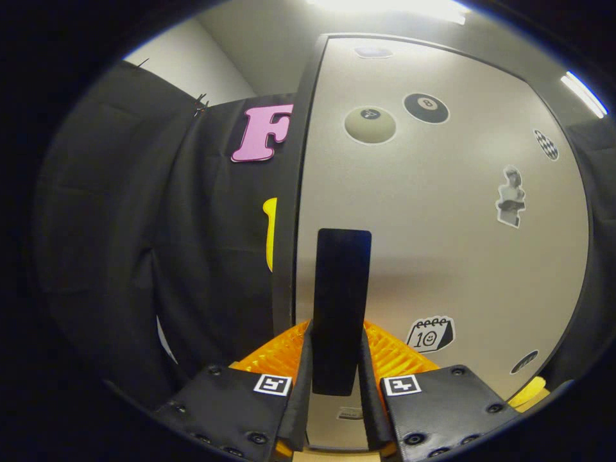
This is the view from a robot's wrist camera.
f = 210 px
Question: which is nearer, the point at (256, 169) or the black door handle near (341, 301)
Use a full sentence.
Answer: Between the point at (256, 169) and the black door handle near (341, 301), the one that comes first in depth is the black door handle near (341, 301).

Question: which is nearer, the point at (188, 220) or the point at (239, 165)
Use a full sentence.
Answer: Between the point at (188, 220) and the point at (239, 165), the one that comes first in depth is the point at (239, 165).

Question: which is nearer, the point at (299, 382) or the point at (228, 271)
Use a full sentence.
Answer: Between the point at (299, 382) and the point at (228, 271), the one that comes first in depth is the point at (299, 382).

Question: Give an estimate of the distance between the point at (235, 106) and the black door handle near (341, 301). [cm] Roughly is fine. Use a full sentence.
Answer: Taking depth into account, the point at (235, 106) and the black door handle near (341, 301) are 93 cm apart.

